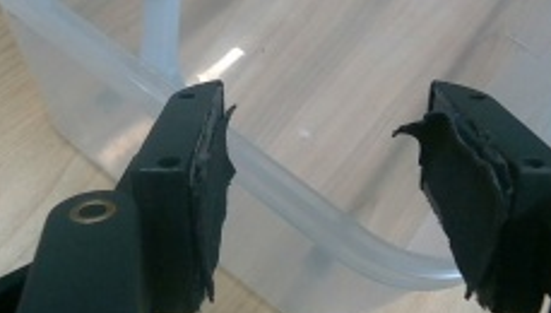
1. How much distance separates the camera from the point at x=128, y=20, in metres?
0.266
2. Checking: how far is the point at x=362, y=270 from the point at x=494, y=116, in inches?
1.9
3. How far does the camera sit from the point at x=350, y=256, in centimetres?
12.1
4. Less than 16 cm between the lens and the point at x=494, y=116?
Yes.
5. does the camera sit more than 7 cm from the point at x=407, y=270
Yes.
